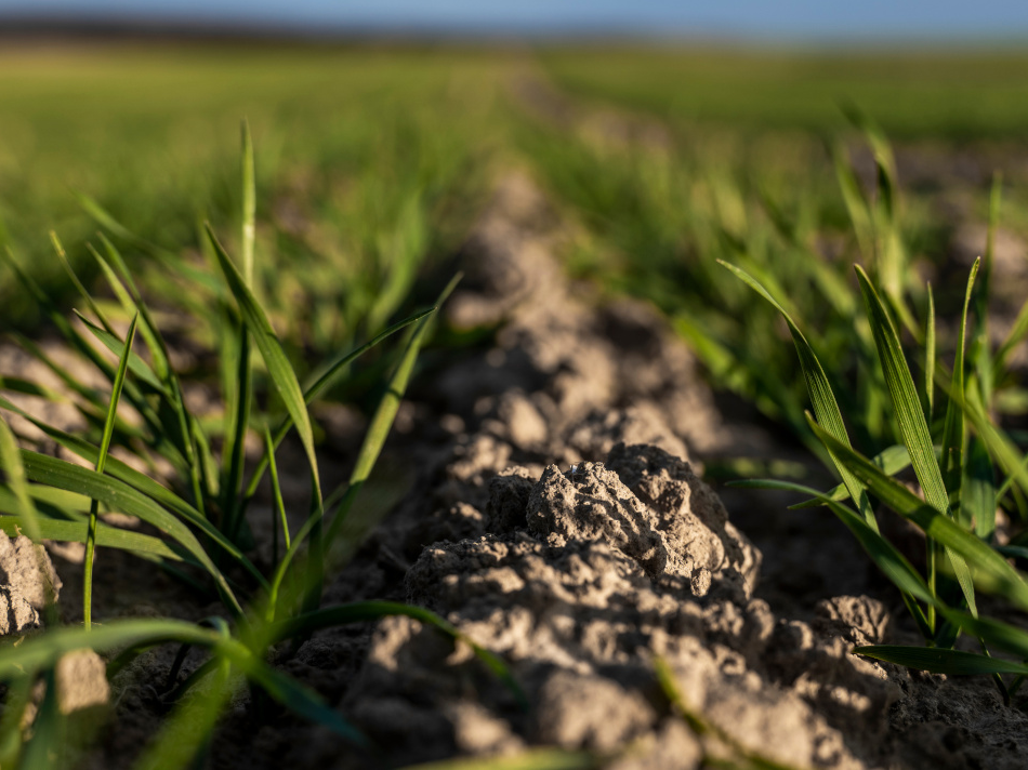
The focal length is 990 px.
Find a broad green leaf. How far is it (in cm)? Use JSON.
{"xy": [912, 419], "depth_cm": 25.4}
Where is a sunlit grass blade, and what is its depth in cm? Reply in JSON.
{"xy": [81, 487], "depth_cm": 25.4}
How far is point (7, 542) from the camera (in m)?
0.280
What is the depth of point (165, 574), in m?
0.321
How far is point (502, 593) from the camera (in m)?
0.230
